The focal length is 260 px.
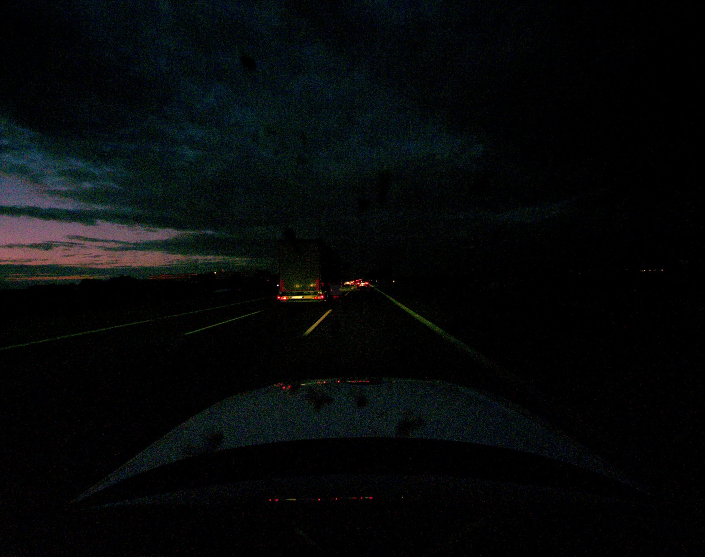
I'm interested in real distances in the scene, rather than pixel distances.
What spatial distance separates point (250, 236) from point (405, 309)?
343 inches

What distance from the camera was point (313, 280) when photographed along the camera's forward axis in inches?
554

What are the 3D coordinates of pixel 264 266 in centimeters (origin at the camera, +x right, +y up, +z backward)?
(-489, 54, -1392)

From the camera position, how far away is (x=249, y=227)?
13490 millimetres

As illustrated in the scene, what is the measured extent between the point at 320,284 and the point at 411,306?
202 inches

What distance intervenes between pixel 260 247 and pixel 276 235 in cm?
104

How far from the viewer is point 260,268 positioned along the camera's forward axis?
45.6ft

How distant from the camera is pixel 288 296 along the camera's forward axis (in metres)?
15.1

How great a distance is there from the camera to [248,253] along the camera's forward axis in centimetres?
1382

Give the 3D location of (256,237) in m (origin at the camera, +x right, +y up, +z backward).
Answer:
(-5.29, 2.06, -13.84)

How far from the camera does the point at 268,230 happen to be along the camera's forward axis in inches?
542

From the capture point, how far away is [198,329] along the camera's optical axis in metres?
8.71

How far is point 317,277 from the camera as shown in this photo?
13.9 meters

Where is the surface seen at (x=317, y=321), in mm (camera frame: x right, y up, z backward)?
(-1519, -1640, -9938)

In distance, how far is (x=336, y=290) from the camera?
983 inches
